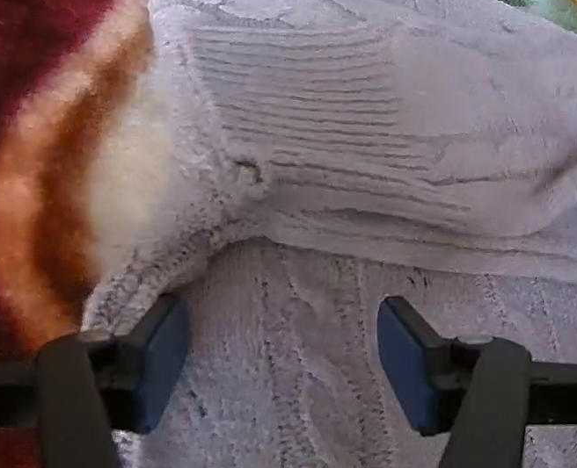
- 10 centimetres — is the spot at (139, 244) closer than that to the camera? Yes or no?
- no
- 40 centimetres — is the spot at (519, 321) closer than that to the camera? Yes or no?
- yes
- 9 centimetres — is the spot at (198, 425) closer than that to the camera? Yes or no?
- no
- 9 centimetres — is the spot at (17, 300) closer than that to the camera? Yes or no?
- no
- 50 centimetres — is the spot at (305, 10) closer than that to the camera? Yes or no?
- yes
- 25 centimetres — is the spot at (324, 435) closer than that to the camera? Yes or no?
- yes
